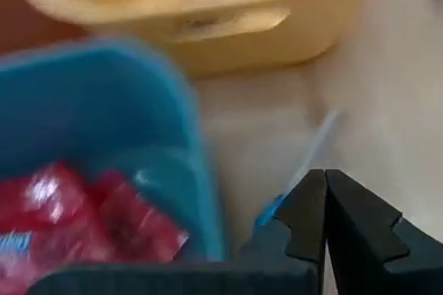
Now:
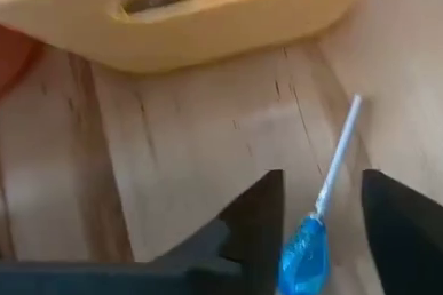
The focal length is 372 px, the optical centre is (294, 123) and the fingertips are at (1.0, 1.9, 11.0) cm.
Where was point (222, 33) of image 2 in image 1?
[240, 53]
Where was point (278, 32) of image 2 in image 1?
[278, 56]
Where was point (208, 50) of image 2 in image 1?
[228, 65]
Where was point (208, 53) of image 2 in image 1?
[228, 66]
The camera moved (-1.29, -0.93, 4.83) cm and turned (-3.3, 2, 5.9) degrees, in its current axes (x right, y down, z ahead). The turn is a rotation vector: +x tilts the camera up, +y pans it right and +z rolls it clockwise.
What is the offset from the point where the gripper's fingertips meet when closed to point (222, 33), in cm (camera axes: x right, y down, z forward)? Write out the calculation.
Match in image 1: (240, 53)
Lens distortion: small
With the camera's turn undone = (240, 53) rotated by (3.3, -2, -5.9) degrees = (218, 37)
Disparity in x = 218 - 222 = -4 px, too small to triangulate
Estimated depth ≈ 12.4 cm
Right of the camera = (x - centre x) × depth / focal length = (222 - 294) × 12.4 / 372 = -2.4 cm
Down from the camera = (y - centre y) × depth / focal length = (33 - 123) × 12.4 / 372 = -3.0 cm
From the fingertips = (right, down, depth) - fingertips = (-2.4, -3.0, 12.4) - (1.0, 1.9, 11.0) = (-3.4, -4.9, 1.4) cm
Is that point where the fingertips would close? no
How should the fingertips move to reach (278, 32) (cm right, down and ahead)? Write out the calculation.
Match in image 1: (278, 56)
Lens distortion: small
With the camera's turn undone = (278, 56) rotated by (3.3, -2, -5.9) degrees = (257, 36)
Disparity in x = 257 - 278 = -21 px
Pixels from centre = 257 - 294 = -37 px
Depth = (focal length × move right - pixels from centre × move ahead) / disparity = (372 × (-1.29) - (-37) × 4.83) / (-21) = (-479.88 - (-178.71)) / (-21) = -301.17 / (-21) = 14.3 cm
Right of the camera = (x - centre x) × depth / focal length = (278 - 294) × 14.3 / 372 = -0.6 cm
Down from the camera = (y - centre y) × depth / focal length = (32 - 123) × 14.3 / 372 = -3.5 cm
From the fingertips = (right, down, depth) - fingertips = (-0.6, -3.5, 14.3) - (1.0, 1.9, 11.0) = (-1.6, -5.4, 3.3) cm
Is that point where the fingertips would close? no
